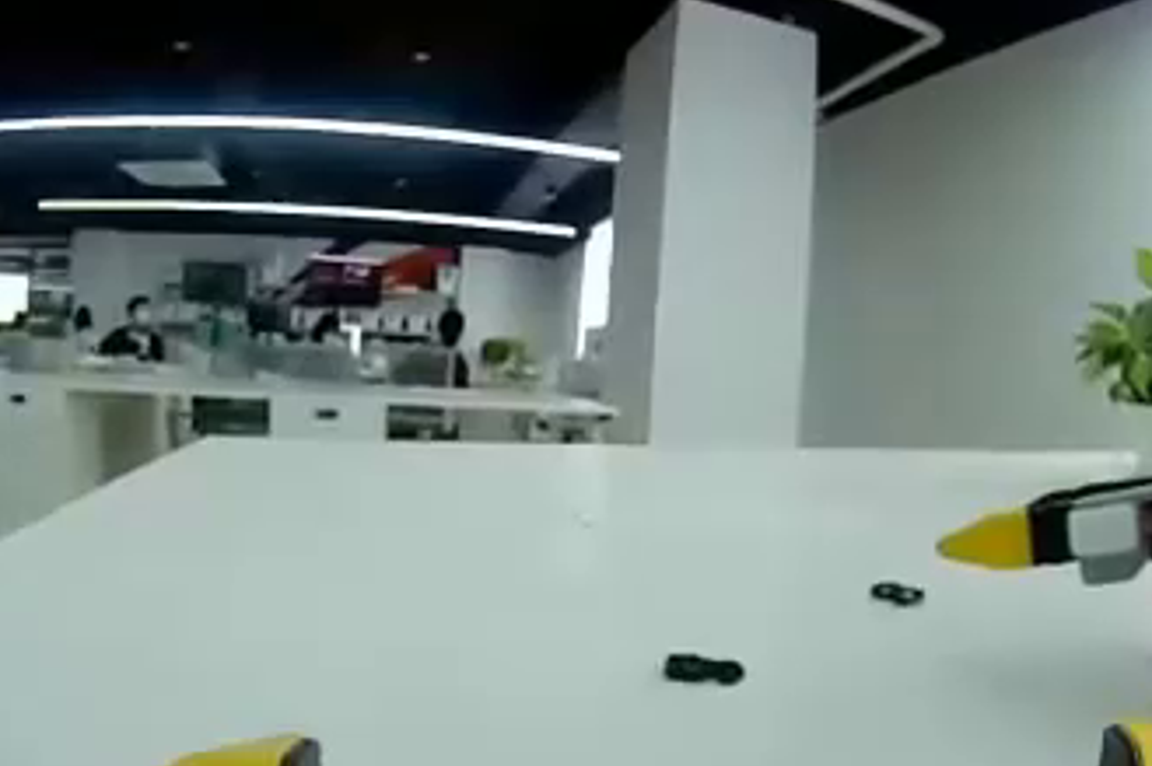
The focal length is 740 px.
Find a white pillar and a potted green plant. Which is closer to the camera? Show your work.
White pillar: pixel (719, 82), depth ≈ 321.2 cm
Potted green plant: pixel (1125, 341), depth ≈ 101.0 cm
Compare the depths: 101.0 < 321.2
Closer: potted green plant
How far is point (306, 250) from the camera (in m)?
5.358
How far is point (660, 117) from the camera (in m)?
3.234
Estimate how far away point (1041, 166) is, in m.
2.709
